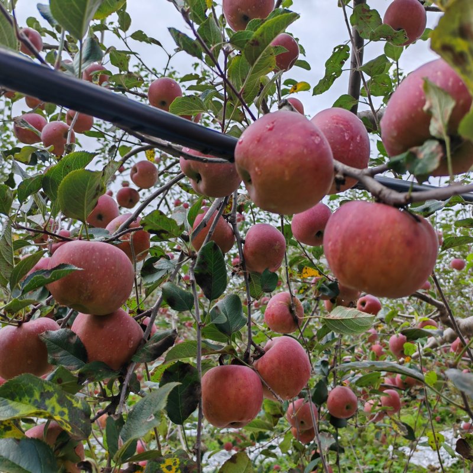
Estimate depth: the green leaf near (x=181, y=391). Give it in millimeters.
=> approx. 603 mm
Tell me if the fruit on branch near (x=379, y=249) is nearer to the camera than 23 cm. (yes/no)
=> no
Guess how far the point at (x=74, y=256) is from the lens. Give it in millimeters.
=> approx. 600 mm
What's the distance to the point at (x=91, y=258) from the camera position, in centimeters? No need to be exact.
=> approx. 61 cm
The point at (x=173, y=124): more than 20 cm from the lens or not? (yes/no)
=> yes
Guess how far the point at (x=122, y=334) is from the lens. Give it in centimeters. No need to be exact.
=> approx. 63 cm
